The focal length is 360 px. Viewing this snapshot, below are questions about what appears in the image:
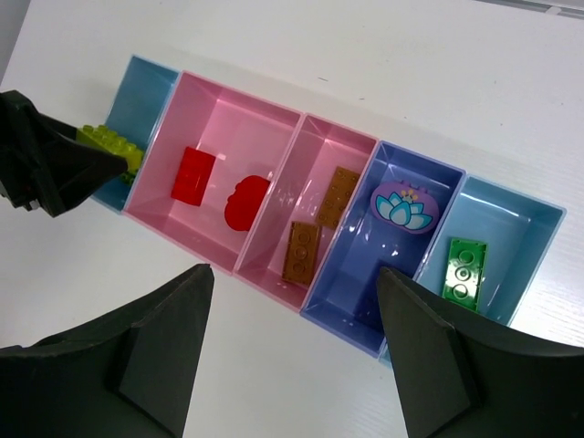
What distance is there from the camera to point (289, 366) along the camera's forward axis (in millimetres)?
387

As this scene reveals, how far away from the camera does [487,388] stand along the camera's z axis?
0.210 ft

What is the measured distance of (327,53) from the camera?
403 mm

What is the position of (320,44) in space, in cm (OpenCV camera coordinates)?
(2.5, -20.4, 40.6)

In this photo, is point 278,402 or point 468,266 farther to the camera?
point 278,402

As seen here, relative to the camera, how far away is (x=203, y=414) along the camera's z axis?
0.414 m

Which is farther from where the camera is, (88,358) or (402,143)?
(402,143)

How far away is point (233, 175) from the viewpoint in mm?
423

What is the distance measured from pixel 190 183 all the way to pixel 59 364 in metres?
0.382

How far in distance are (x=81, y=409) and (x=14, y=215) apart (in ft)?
2.037

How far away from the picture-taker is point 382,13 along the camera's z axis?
387 mm

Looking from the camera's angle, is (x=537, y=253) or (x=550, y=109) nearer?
(x=537, y=253)

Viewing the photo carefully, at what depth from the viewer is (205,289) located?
0.460 feet

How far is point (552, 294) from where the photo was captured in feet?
1.042

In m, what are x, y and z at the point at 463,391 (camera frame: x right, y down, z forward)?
(0.034, 0.035, 0.073)

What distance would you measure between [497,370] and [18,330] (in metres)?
0.647

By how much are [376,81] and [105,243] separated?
1.307ft

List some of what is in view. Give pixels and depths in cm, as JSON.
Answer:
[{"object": "wide pink tray", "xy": [228, 119], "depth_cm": 43.1}, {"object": "blue tray", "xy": [516, 228], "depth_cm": 32.7}, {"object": "periwinkle tray", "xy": [365, 275], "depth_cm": 36.7}, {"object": "green brick", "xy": [465, 266], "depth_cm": 33.1}, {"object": "narrow pink tray", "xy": [315, 151], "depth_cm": 37.8}]
